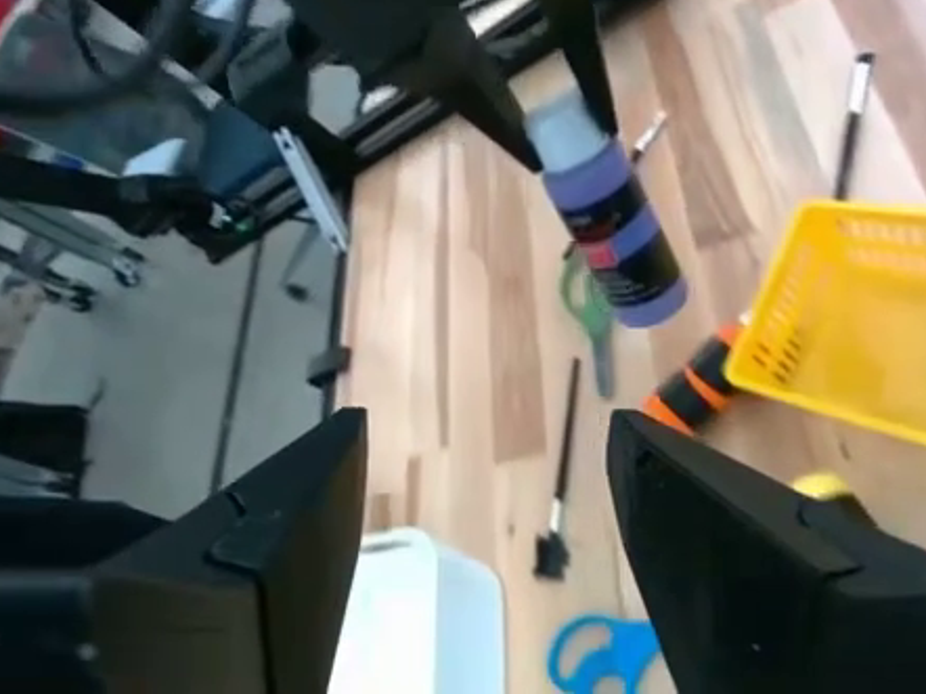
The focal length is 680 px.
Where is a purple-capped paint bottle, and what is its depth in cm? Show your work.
Pixel: (596, 191)
Edges: (551, 101), (661, 321)
Size in the image = √((661 - 551)² + (321 - 101)²) = 246 px
True size ≈ 10.0 cm
Distance from the camera = focal length · true size / size in the image = 680 · 10.0 / 246 = 27.6 cm
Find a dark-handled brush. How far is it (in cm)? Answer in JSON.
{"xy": [554, 554], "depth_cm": 44.2}
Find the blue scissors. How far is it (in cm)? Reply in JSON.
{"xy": [619, 661], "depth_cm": 38.7}
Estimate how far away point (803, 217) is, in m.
0.371
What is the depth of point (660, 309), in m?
0.277
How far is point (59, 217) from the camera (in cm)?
322.2
